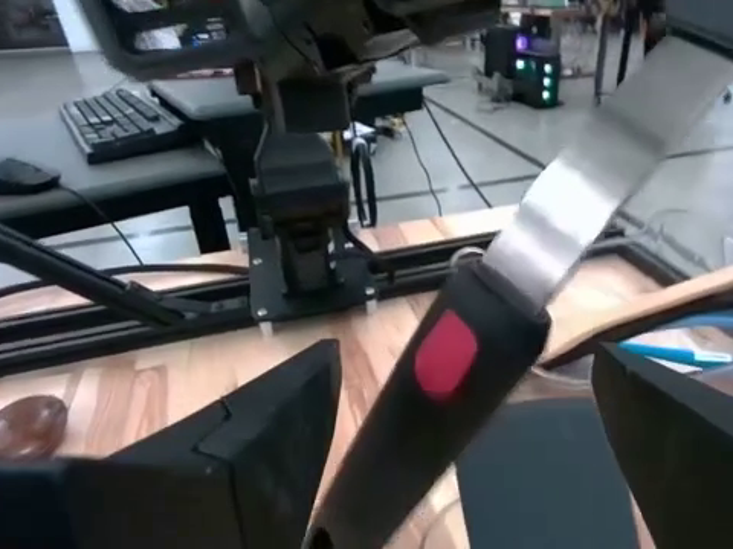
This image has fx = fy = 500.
1. In a top-to-bottom list of what's in the photo, would the black handle be placed after the silver blade?
yes
2. Which is safer from a crop that removes the top part of the photo, the silver blade or the black handle?
the black handle
3. If the goal is to get the silver blade nearer the photo's vertical midline, should I tap its right or left side?
right
4. If a sideways scanning beam hits the silver blade after the black handle, is it travelling toward the left or right?
right
